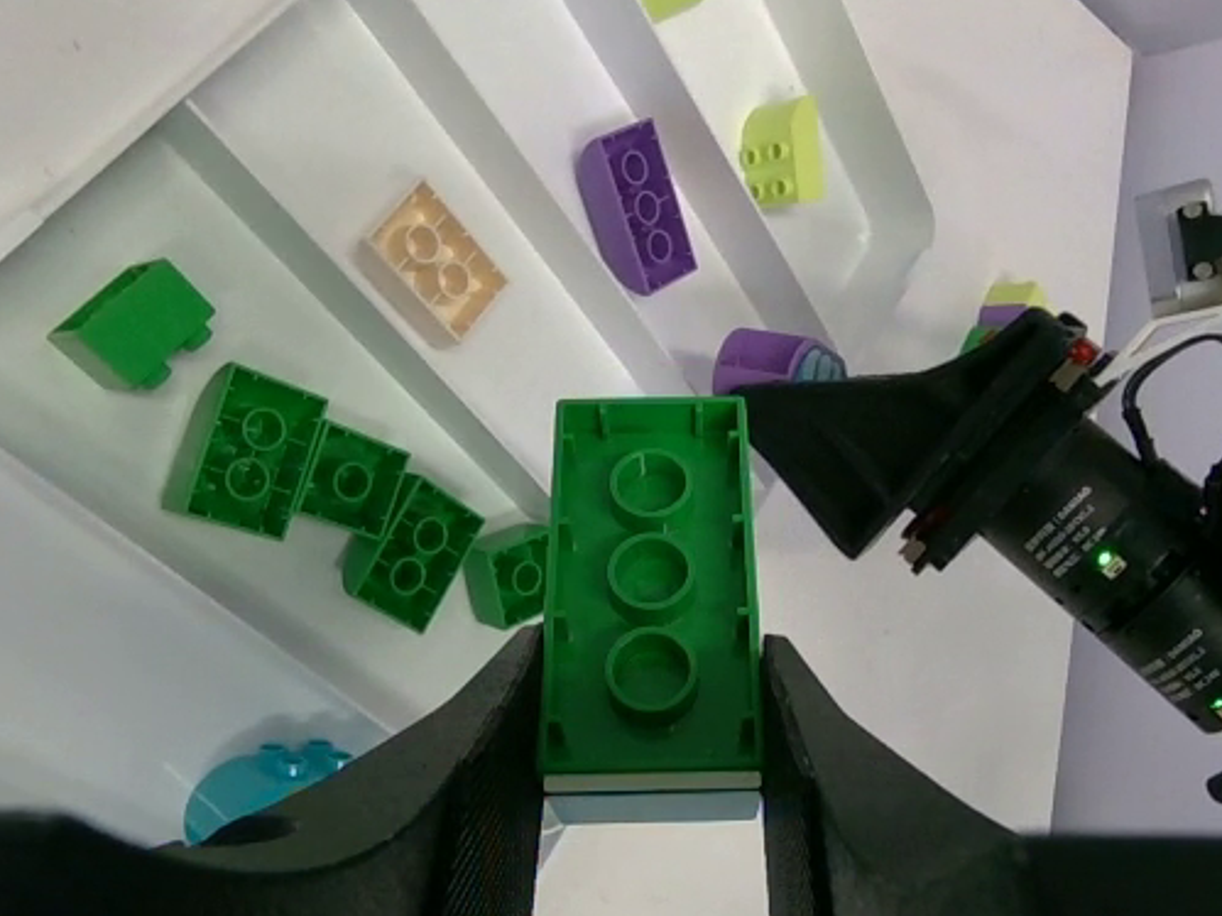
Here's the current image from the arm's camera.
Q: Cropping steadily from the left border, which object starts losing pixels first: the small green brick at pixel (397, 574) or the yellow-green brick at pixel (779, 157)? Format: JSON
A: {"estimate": "the small green brick"}
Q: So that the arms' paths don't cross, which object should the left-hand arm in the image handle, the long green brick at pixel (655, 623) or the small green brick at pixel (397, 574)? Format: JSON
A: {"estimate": "the small green brick"}
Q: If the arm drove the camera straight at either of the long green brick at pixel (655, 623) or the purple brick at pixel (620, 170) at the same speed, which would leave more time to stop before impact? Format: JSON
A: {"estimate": "the purple brick"}
